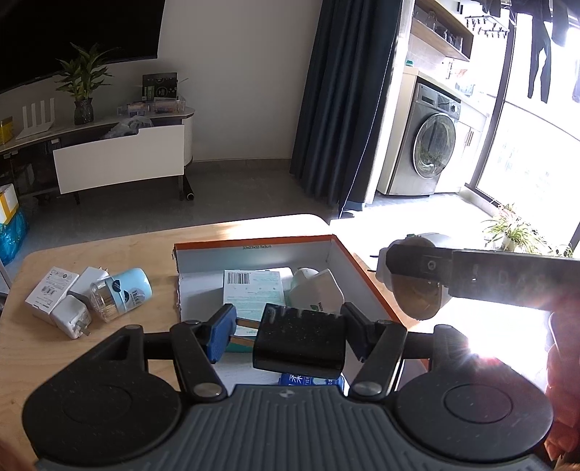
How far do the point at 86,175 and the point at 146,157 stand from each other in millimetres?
284

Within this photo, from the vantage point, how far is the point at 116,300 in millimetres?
250

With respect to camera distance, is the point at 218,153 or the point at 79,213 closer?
the point at 79,213

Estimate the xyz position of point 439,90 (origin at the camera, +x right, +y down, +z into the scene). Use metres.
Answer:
(0.988, -1.041, 1.357)

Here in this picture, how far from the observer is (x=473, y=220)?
1.784 metres

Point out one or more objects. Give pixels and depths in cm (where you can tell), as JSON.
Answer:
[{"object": "table", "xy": [109, 250], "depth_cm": 35.8}, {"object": "white bottle", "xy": [319, 293], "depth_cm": 28.9}, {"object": "white-green carton", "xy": [254, 291], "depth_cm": 29.8}, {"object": "blue packet", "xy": [308, 380]}, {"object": "white charger plug", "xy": [71, 319], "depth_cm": 21.8}, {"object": "black block", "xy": [301, 342], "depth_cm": 11.7}]

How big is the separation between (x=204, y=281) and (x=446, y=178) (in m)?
2.204

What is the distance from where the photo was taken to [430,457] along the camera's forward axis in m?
0.035

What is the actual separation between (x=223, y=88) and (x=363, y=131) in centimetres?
81.9

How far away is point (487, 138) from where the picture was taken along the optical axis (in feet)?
6.079

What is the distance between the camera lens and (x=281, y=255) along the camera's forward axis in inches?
14.95

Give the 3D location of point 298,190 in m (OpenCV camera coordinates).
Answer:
(0.057, -0.340, 1.567)

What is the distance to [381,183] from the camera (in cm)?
171.5

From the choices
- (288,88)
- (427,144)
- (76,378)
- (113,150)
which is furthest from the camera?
(427,144)

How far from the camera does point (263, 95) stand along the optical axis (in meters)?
1.416

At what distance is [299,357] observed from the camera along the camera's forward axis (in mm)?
111

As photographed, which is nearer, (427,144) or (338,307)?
(338,307)

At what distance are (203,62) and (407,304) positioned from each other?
154.5 centimetres
